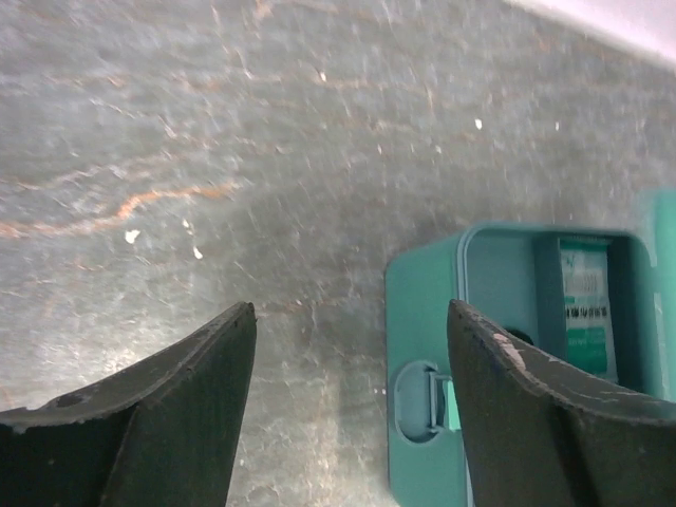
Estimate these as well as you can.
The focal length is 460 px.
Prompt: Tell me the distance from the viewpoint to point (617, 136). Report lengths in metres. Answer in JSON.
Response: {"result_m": 0.493}

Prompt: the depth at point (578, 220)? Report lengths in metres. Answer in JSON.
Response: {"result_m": 0.461}

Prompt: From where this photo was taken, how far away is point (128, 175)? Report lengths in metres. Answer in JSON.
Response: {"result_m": 0.340}

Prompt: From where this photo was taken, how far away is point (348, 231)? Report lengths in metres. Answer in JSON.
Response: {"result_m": 0.385}

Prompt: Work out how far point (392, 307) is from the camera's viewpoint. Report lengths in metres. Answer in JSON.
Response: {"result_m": 0.363}

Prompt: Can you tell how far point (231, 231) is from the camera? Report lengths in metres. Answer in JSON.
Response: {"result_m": 0.357}

